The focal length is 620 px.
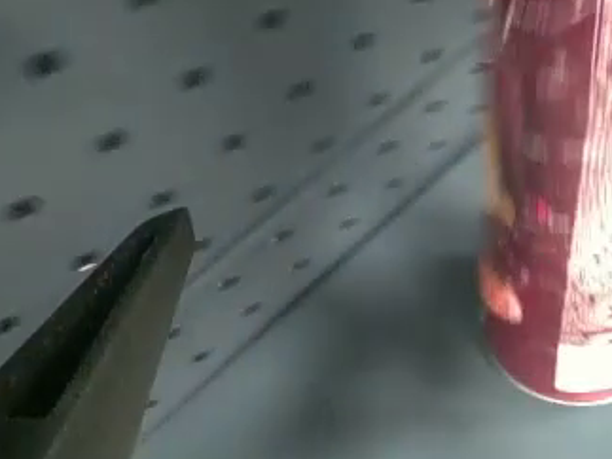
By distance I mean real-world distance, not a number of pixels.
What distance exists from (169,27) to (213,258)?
7.8 cm

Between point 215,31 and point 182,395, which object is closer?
point 215,31

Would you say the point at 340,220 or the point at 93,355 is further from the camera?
the point at 340,220

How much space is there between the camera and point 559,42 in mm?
106

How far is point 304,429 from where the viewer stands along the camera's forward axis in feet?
0.743

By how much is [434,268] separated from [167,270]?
0.492 feet

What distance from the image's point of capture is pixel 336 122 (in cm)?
20.1

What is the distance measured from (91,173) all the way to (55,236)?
0.062 ft

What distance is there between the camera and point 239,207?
198 mm

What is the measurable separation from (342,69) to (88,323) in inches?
4.60

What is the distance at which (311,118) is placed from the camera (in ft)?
0.633

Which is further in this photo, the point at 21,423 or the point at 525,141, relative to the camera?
the point at 525,141

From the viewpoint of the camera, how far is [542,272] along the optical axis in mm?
151

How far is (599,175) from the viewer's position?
0.401 ft

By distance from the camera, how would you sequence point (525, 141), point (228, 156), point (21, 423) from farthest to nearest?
point (228, 156), point (525, 141), point (21, 423)

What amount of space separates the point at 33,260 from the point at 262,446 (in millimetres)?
107

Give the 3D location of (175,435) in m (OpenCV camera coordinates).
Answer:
(-0.048, 0.077, 0.237)

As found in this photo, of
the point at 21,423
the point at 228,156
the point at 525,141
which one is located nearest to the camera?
the point at 21,423

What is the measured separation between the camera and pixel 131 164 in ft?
0.540

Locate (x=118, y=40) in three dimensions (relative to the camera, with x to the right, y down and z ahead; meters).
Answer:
(-0.039, -0.040, 0.143)

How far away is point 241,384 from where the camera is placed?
0.792 ft

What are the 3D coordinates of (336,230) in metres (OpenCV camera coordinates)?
(0.012, 0.001, 0.238)
